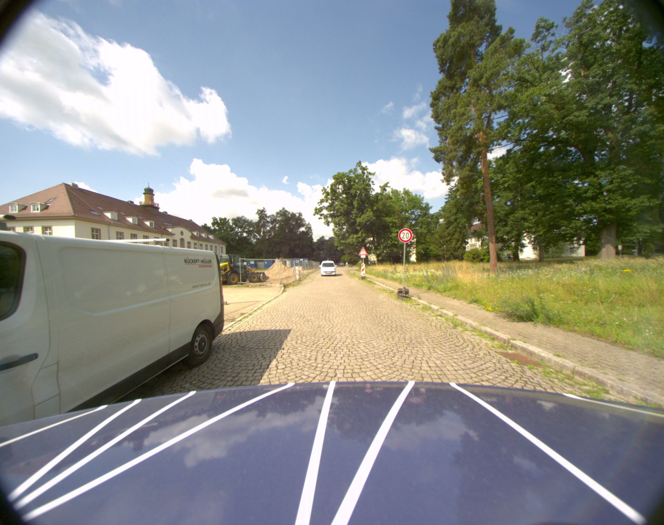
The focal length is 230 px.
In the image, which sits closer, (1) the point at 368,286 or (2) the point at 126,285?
(2) the point at 126,285

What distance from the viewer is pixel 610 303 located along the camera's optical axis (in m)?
6.73

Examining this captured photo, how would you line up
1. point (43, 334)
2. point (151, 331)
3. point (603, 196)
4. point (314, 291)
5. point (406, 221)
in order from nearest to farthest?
point (43, 334) < point (151, 331) < point (314, 291) < point (603, 196) < point (406, 221)

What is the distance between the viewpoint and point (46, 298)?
183 cm

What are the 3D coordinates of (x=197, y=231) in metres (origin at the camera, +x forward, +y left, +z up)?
(68.51, 39.78, 9.75)

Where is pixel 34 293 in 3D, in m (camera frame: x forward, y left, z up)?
(1.76, 2.25, -0.21)

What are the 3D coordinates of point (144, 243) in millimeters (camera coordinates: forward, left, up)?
(47905, 38692, 4449)

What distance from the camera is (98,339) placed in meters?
2.18

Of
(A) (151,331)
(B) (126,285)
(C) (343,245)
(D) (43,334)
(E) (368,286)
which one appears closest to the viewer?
(D) (43,334)

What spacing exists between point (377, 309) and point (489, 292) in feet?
14.8

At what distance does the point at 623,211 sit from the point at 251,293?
3518 centimetres

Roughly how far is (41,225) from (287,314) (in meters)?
50.6

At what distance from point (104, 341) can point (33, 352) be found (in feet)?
1.74

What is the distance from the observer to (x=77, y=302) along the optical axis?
80.6 inches

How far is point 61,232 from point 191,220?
43.6 meters

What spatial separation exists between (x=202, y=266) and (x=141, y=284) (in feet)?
4.34

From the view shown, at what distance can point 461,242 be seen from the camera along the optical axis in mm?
68605

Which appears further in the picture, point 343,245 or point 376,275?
point 343,245

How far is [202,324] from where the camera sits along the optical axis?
3.75m

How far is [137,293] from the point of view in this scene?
8.79ft

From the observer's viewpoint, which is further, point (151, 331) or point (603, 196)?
point (603, 196)

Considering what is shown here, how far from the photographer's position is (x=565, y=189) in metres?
24.2

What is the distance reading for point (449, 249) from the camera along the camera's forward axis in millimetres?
69096
